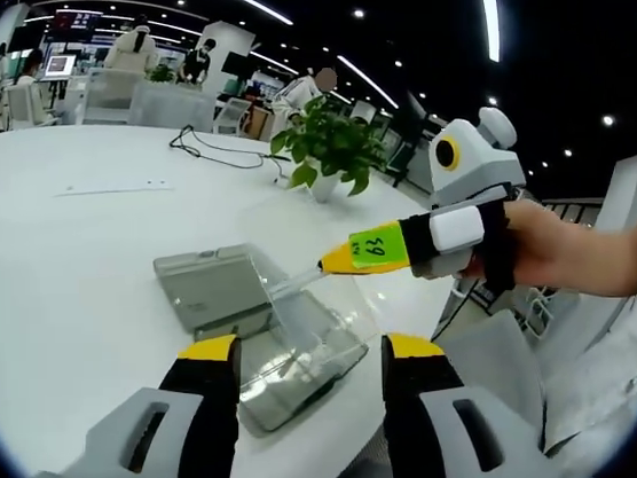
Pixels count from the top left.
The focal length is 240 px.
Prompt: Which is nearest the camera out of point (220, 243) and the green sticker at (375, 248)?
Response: the green sticker at (375, 248)

